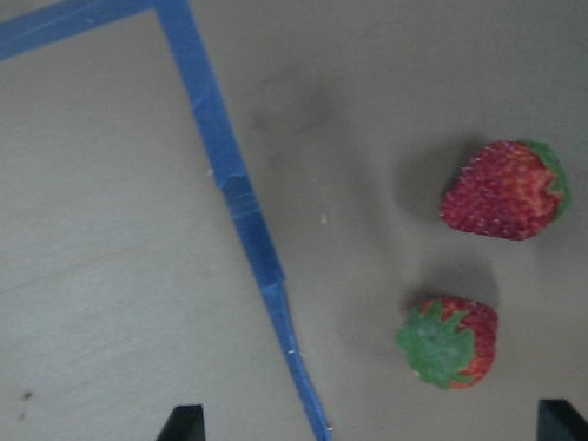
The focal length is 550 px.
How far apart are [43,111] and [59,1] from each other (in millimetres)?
33

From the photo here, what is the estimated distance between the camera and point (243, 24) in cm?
16.9

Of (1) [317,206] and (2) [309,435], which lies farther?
(2) [309,435]

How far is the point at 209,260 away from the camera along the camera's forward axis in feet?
0.62

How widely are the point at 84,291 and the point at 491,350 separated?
137 mm

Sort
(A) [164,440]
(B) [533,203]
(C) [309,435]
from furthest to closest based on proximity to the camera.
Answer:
(C) [309,435]
(B) [533,203]
(A) [164,440]

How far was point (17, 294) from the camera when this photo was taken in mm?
187

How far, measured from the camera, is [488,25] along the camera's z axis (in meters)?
0.17

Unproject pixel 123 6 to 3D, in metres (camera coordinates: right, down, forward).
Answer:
(-0.051, -0.064, 0.166)

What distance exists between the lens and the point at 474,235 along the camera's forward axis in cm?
19.2

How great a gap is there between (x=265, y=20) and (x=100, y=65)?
0.171 feet

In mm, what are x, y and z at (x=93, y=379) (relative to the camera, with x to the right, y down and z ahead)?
(-70, 56, 196)

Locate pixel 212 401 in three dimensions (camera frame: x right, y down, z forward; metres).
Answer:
(-0.029, 0.066, 0.202)

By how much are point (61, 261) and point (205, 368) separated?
0.06 metres

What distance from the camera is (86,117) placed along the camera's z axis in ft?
0.57

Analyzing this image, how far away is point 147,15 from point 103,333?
0.11 m

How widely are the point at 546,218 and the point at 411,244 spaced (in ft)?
0.15

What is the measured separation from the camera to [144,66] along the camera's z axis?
171 millimetres

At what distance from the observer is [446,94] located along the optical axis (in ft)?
0.59

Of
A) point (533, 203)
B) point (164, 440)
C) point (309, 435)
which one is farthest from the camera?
point (309, 435)

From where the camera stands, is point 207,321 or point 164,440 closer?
point 164,440

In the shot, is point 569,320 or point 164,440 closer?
point 164,440

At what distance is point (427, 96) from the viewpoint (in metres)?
0.18
